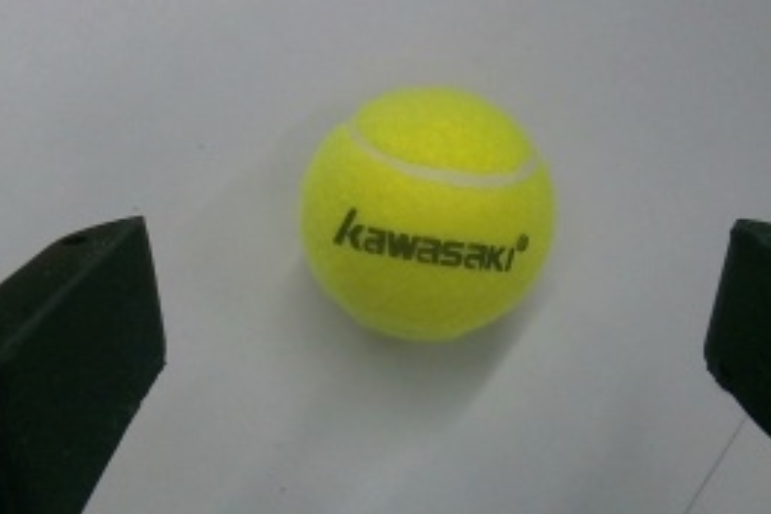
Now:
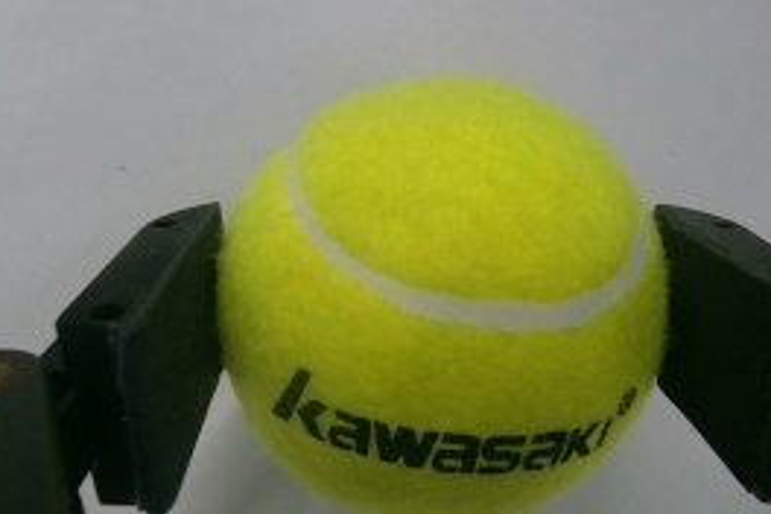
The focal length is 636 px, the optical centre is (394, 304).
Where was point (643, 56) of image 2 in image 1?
[599, 93]
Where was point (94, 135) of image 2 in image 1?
[185, 123]
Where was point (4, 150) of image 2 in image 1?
[117, 129]
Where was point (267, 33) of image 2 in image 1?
[316, 61]
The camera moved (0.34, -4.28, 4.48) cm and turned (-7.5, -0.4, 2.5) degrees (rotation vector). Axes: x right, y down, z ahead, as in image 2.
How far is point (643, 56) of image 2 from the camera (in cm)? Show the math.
In image 1: (599, 93)
Lens distortion: small
Corrected for the turn = (599, 93) rotated by (7.5, 0.4, -2.5) degrees = (604, -14)
Disparity in y = -14 - 56 = -70 px
Pixels from centre = -14 - 304 = -318 px
Depth = (focal length * move down - pixels from centre * move ahead) / disparity = (636 * (-4.28) - (-318) * 4.48) / (-70) = (-2722.08 - (-1424.64)) / (-70) = -1297.44 / (-70) = 18.5 cm
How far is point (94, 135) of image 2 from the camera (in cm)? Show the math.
In image 1: (185, 123)
Lens distortion: small
Corrected for the turn = (185, 123) rotated by (7.5, 0.4, -2.5) degrees = (170, 39)
Disparity in y = 39 - 135 = -96 px
Pixels from centre = 39 - 304 = -265 px
Depth = (focal length * move down - pixels from centre * move ahead) / disparity = (636 * (-4.28) - (-265) * 4.48) / (-96) = (-2722.08 - (-1187.2)) / (-96) = -1534.88 / (-96) = 16.0 cm
